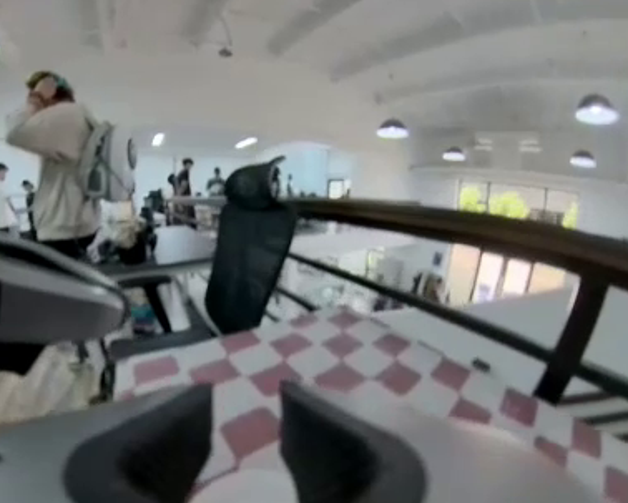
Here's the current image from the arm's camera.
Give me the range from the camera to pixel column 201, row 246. 52.5 inches
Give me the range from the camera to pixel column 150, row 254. 40.6 inches
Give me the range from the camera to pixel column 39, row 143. 24.7 inches
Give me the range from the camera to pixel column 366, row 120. 228.8 inches
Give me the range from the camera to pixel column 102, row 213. 44.6 inches
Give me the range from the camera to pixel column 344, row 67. 183.7 inches
